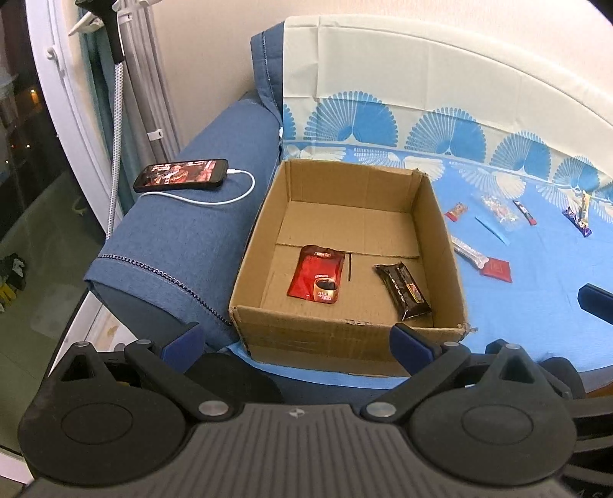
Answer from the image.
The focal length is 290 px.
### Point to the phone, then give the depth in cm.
(182, 174), 43.0 centimetres

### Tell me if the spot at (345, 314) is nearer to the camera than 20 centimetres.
no

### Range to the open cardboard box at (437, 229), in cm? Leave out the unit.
42.2

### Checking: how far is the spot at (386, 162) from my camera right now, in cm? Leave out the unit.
74.9

